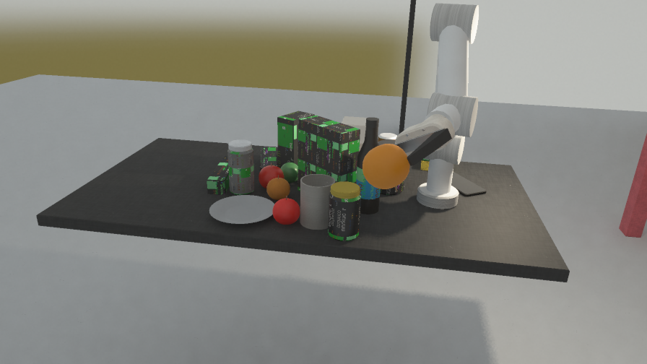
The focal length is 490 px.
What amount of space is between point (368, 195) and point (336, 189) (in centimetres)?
16.1

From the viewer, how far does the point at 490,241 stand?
1083 millimetres

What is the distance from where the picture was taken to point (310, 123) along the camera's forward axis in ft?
3.961

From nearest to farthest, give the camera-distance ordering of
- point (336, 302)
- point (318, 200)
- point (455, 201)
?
1. point (318, 200)
2. point (455, 201)
3. point (336, 302)

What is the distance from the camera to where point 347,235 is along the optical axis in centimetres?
105.4

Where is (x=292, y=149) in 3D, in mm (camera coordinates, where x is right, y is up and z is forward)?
(-88, 90, 1365)

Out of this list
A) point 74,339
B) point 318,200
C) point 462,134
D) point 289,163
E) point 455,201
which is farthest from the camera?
point 74,339

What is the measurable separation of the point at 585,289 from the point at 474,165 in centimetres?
110.9

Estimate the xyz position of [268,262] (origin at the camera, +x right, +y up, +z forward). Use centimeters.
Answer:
(-26.0, -38.5, 233.5)

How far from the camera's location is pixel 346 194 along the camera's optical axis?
1.019 m

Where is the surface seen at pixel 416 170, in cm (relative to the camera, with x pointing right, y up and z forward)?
(28.1, 3.6, 147.8)

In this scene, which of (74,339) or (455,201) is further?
(74,339)

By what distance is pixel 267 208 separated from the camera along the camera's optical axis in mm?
1182

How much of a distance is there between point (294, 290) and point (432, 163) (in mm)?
1126

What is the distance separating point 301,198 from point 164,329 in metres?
1.089

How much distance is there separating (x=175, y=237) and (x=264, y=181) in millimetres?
283

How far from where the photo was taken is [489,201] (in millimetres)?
1279

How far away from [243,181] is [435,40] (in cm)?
57.6

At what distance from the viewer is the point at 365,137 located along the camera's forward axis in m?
1.140

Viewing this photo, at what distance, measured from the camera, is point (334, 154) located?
3.830 ft

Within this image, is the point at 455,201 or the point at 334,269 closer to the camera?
the point at 455,201

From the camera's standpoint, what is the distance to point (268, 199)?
1214 mm

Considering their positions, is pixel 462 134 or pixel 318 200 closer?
pixel 462 134
